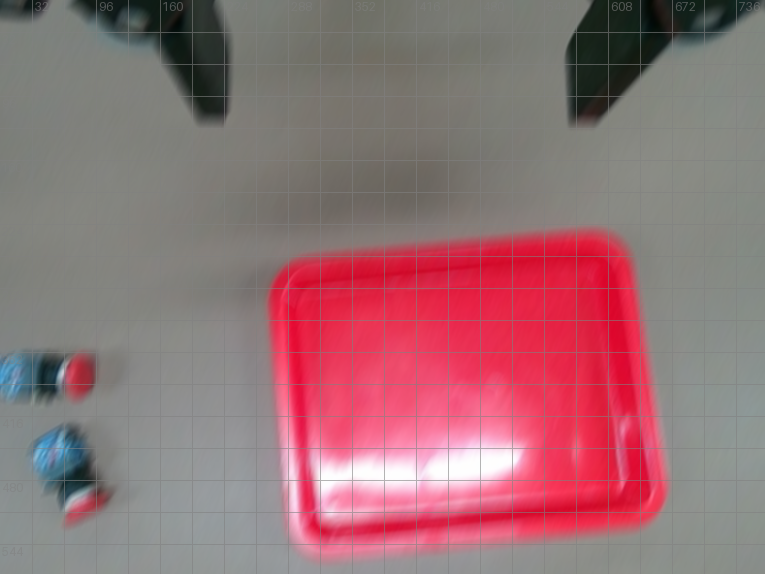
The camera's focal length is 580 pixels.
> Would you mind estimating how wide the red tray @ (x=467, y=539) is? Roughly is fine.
Something like 331 millimeters.
